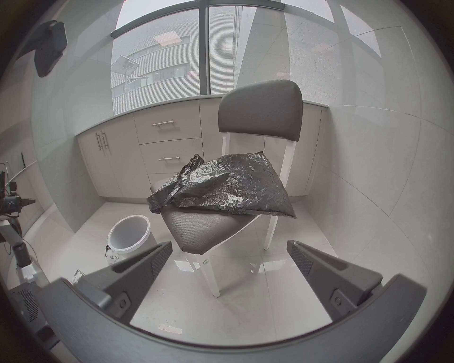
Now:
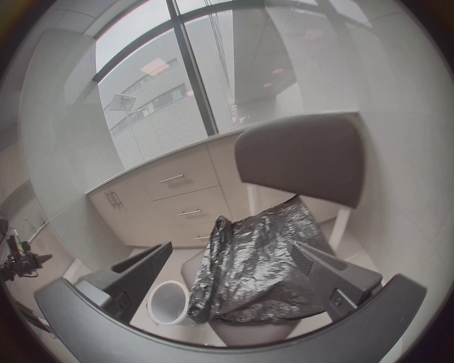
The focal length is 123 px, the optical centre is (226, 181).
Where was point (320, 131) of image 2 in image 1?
[274, 89]
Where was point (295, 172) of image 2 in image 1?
[256, 116]
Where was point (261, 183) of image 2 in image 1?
[233, 130]
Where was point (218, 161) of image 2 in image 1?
[204, 116]
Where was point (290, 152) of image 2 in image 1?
[254, 103]
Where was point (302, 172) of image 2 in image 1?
[260, 115]
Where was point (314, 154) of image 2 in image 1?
[268, 103]
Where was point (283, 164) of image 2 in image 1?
[249, 112]
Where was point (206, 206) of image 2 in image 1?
[185, 155]
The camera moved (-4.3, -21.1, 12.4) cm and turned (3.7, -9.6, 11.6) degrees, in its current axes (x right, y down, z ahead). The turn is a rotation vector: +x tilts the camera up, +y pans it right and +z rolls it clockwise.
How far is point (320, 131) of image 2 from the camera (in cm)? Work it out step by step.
Match in image 1: (274, 89)
Lens distortion: too large to triangulate
Depth by eye: about 20.1 cm
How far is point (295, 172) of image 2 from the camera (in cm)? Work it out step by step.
Match in image 1: (256, 116)
Lens distortion: too large to triangulate
Depth by eye: about 28.2 cm
